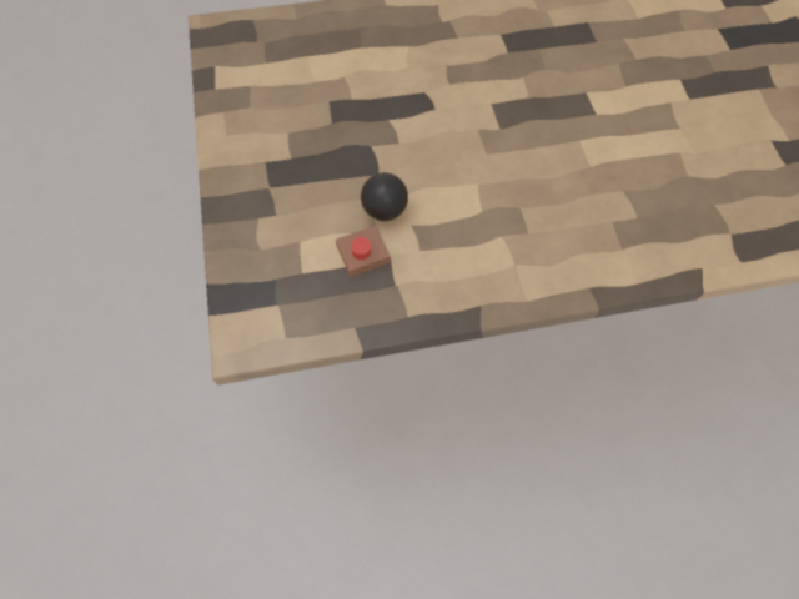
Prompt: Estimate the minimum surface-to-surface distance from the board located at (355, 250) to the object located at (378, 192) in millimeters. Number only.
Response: 7

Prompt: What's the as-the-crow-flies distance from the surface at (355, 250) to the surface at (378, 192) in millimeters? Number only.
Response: 84

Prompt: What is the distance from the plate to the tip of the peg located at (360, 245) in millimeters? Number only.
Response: 17

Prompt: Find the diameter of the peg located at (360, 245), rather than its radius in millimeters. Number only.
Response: 27

